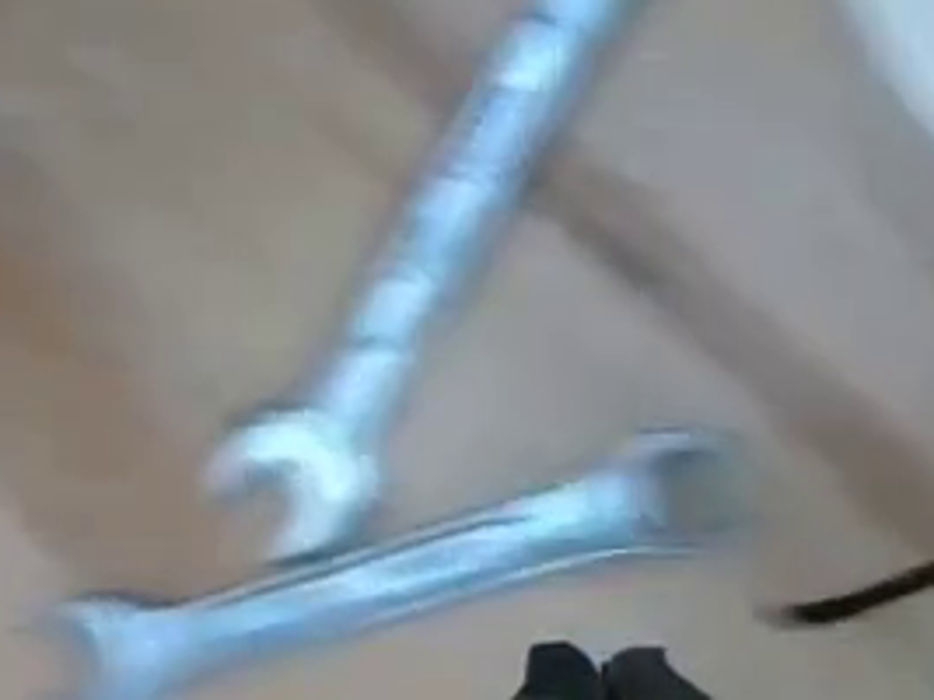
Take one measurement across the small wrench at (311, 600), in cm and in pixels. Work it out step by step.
Physical span: about 10.4 cm
Opposite edges: (80, 668), (735, 477)
Span in pixels = sqrt((735 - 80)^2 + (668 - 477)^2) = 682 px
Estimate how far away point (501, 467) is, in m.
0.159
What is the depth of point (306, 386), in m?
0.167
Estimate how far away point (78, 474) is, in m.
0.177
